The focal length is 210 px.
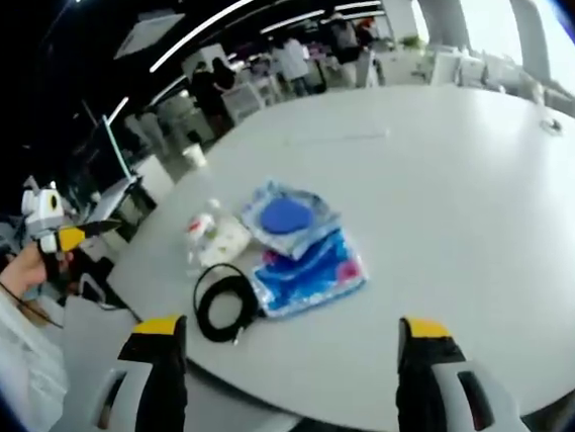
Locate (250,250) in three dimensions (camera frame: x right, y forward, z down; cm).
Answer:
(-6.3, 35.6, 5.8)

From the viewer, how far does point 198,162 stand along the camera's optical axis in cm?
76.8

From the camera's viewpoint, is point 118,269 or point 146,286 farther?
point 118,269

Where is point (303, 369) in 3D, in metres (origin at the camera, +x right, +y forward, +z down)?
(0.018, 0.191, 0.169)

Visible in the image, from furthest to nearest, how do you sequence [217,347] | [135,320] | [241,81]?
1. [241,81]
2. [135,320]
3. [217,347]

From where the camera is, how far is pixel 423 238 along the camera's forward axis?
9.93 inches

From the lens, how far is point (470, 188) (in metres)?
0.272

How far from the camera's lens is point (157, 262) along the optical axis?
43.6 cm

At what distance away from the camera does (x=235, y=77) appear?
8.843ft

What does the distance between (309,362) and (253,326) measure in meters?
0.092

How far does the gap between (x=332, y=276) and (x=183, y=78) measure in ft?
17.478

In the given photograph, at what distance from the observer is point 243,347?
233mm

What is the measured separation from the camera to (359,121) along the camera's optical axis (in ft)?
1.918

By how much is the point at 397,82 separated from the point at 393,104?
2455 mm

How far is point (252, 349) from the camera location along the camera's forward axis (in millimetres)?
228

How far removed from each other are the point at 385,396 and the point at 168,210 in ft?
2.322

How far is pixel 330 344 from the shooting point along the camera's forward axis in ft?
0.670

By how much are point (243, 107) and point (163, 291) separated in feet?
9.517

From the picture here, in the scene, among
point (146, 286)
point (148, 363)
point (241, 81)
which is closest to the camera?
point (148, 363)

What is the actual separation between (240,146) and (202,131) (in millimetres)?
4001

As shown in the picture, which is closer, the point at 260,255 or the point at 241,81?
the point at 260,255

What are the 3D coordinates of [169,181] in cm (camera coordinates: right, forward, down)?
(-122.6, 196.4, -36.8)
